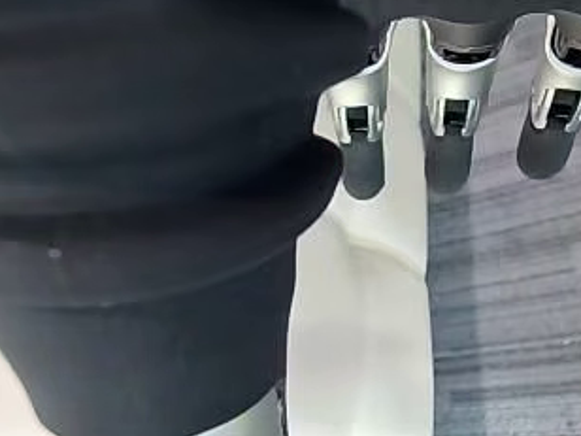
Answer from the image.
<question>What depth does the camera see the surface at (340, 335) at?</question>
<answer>545 mm</answer>
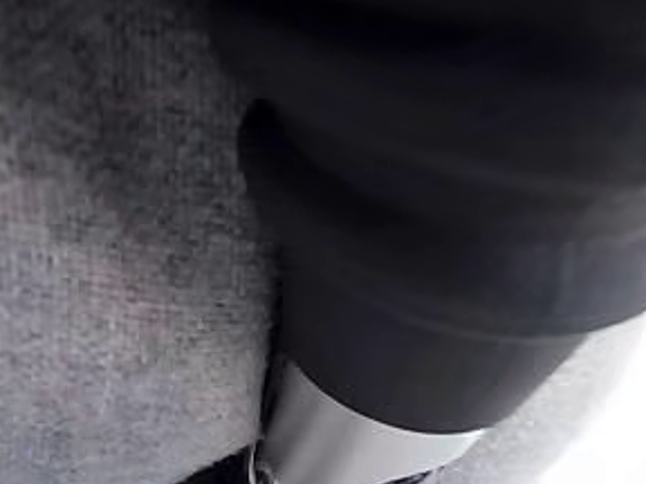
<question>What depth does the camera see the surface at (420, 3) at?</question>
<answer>67 mm</answer>
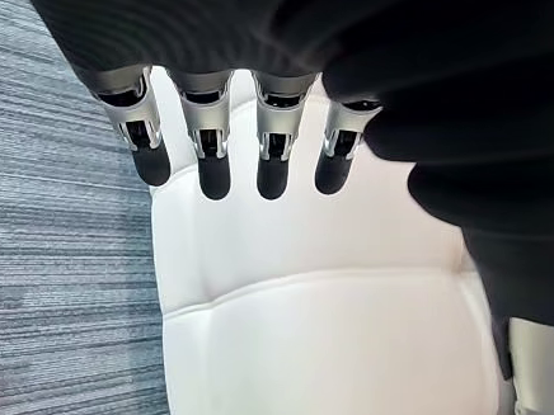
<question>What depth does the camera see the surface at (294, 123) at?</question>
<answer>152 mm</answer>
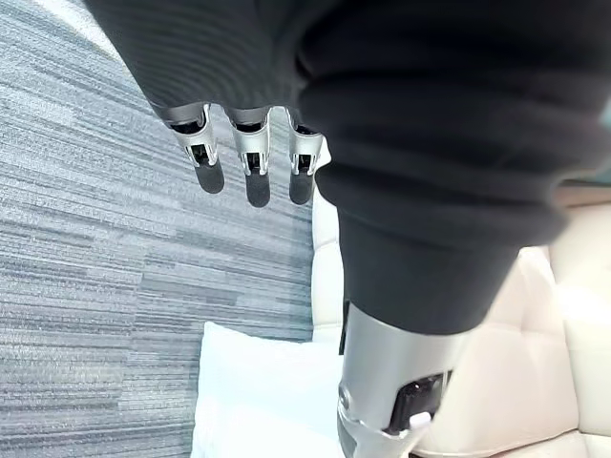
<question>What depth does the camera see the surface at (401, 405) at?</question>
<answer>69 mm</answer>
